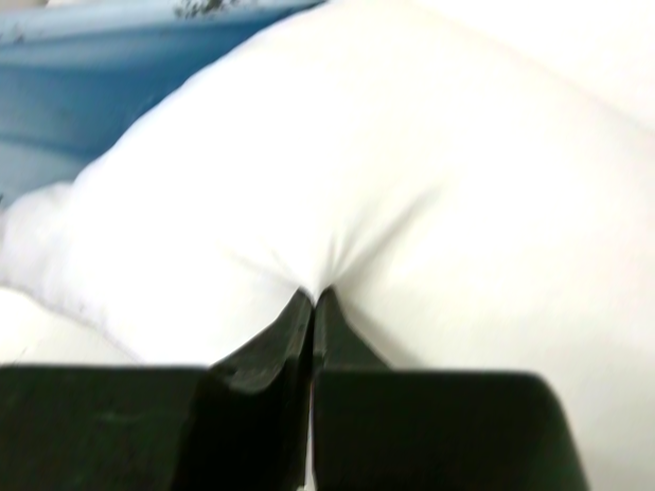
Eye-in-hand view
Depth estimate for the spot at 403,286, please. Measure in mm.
About 180 mm.
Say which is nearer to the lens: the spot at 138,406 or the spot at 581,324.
The spot at 138,406.
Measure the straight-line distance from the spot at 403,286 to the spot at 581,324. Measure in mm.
About 75 mm.
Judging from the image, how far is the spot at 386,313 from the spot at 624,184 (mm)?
About 127 mm.
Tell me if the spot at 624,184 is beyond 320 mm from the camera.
No.
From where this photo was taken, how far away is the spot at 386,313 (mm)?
About 177 mm.
